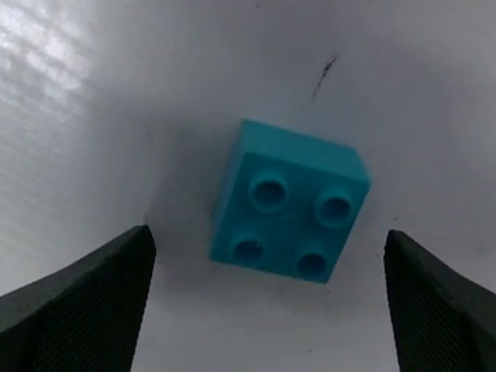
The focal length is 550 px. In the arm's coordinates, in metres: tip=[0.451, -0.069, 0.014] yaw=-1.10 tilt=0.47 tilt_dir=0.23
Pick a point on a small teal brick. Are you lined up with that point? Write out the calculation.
Small teal brick: at (295, 189)
Going straight down, the gripper lands at: (266, 238)
Offset right in the image ≈ 0.006 m
Offset up in the image ≈ 0.022 m
Image right, in the arm's axes = (cos(yaw), sin(yaw)) = (cos(-1.10), sin(-1.10)) = (0.454, -0.891)
Image up, in the arm's axes = (-sin(yaw), cos(yaw)) = (0.891, 0.454)
Move = offset right · image right + offset up · image up = 0.006 · (0.454, -0.891) + 0.022 · (0.891, 0.454) = (0.022, 0.005) m
Target = tip + move = (0.451, -0.069) + (0.022, 0.005) = (0.473, -0.064) m
Distance to move = √(0.022² + 0.005²) = 0.023 m
Lined up (within 0.02 m)? 0.023 ≥ 0.02, so no
